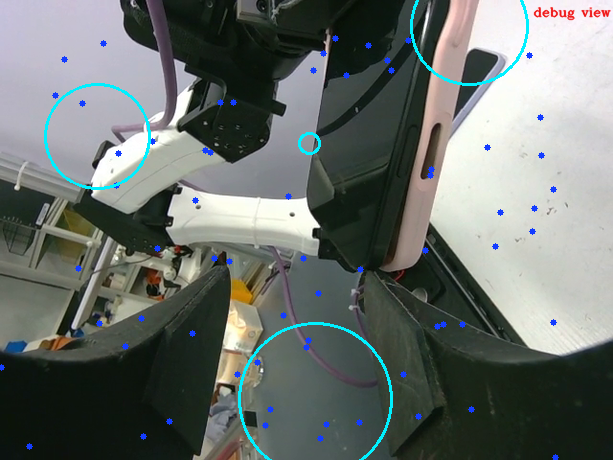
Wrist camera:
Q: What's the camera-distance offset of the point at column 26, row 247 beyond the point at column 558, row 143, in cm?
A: 219.1 cm
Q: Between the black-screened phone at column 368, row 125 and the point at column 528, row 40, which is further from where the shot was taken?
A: the point at column 528, row 40
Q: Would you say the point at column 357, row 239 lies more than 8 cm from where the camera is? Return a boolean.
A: true
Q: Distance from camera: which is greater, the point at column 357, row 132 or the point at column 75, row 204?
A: the point at column 75, row 204
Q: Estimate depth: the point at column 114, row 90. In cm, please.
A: 61.0 cm
